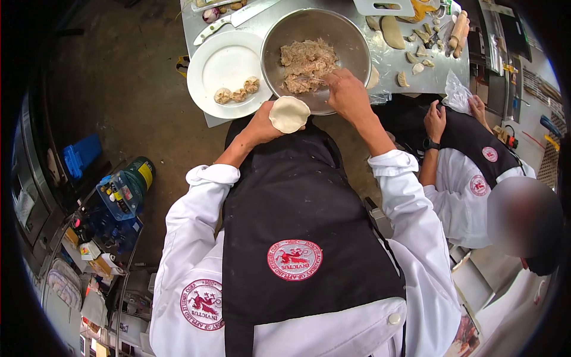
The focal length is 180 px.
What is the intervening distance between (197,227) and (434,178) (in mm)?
750

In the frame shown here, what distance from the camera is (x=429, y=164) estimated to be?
0.510 m

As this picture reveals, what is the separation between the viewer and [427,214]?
259 mm

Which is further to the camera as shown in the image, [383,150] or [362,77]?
[362,77]

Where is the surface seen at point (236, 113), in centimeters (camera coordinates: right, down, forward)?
(-16.4, -18.9, 48.6)

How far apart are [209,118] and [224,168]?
8.97 inches

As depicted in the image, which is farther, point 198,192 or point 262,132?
point 262,132

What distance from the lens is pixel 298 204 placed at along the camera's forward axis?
271 mm

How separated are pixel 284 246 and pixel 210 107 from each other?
0.434 m

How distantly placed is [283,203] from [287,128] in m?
0.186

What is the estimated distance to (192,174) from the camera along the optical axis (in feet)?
1.143

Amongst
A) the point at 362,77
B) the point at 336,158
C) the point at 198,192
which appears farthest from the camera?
the point at 336,158

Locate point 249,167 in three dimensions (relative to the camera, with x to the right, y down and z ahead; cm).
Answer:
(-10.2, -2.8, 41.3)

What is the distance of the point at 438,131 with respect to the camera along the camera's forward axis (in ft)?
1.605

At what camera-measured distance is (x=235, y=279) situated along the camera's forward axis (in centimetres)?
16.2

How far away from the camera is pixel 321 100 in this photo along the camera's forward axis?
1.602ft

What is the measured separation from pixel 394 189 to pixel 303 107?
0.847 ft

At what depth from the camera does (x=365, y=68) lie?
15.41 inches

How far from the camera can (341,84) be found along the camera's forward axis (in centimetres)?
32.4

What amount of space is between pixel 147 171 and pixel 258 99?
52.77 inches

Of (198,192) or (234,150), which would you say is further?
(234,150)

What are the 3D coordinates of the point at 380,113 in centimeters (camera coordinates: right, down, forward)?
(52.3, -39.3, 96.5)

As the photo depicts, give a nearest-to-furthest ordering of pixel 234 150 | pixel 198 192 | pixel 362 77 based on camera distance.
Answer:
pixel 198 192 < pixel 234 150 < pixel 362 77
